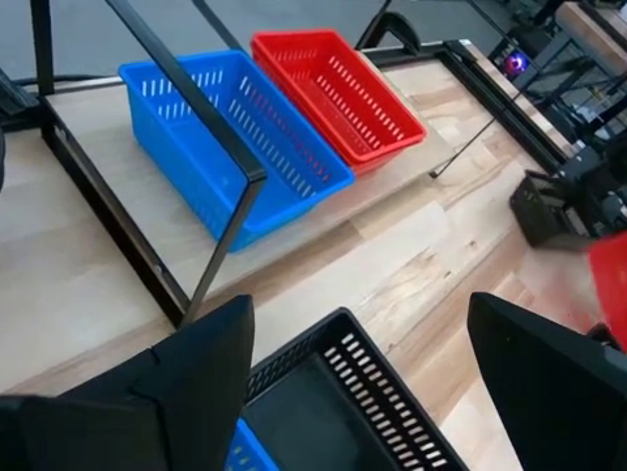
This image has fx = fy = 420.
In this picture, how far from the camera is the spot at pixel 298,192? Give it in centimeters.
37.2 cm.
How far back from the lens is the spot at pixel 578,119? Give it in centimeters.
255.6 cm.
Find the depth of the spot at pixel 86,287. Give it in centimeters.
30.6 cm.
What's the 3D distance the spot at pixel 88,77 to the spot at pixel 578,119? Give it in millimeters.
2909 mm.
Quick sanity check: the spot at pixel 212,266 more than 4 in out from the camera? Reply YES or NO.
YES.
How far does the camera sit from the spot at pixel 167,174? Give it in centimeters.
32.9 cm.
